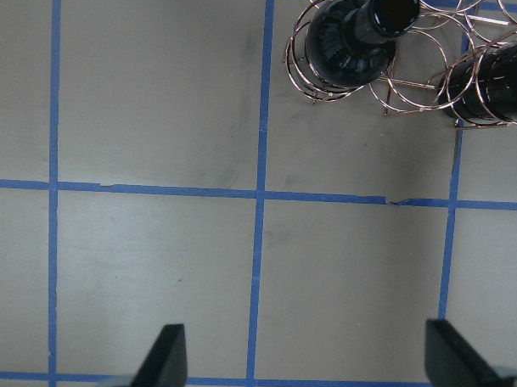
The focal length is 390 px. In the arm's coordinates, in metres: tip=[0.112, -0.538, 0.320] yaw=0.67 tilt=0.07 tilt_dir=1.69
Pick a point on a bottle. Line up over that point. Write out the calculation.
Bottle: pixel (353, 30)
Going straight down, the gripper lands at: (275, 224)
Error right in the picture ≈ 0.047 m
Error up in the picture ≈ 0.157 m
Picture right, in the arm's axes = (cos(yaw), sin(yaw)) = (cos(0.67), sin(0.67)) = (0.784, 0.621)
Picture up, in the arm's axes = (-sin(yaw), cos(yaw)) = (-0.621, 0.784)
Move = error right · picture right + error up · picture up = 0.047 · (0.784, 0.621) + 0.157 · (-0.621, 0.784) = (-0.061, 0.152) m
Goal = tip + move = (0.112, -0.538) + (-0.061, 0.152) = (0.051, -0.386) m
Distance to move = √((-0.061)² + 0.152²) = 0.164 m
Lined up before the move (within 0.02 m)? 0.164 ≥ 0.02, so no
